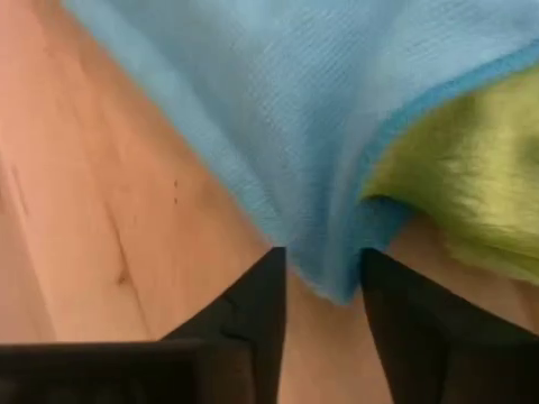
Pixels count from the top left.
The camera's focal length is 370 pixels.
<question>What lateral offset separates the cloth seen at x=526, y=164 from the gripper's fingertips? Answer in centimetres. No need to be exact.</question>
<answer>right: 5</answer>
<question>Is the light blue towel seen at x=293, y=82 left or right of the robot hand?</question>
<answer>left</answer>
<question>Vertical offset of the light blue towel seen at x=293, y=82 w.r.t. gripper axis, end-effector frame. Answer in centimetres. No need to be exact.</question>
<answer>up: 5</answer>
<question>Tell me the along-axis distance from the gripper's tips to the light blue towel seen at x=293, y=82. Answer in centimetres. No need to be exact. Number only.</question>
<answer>2</answer>
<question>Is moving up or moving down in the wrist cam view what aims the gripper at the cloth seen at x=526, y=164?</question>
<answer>up</answer>
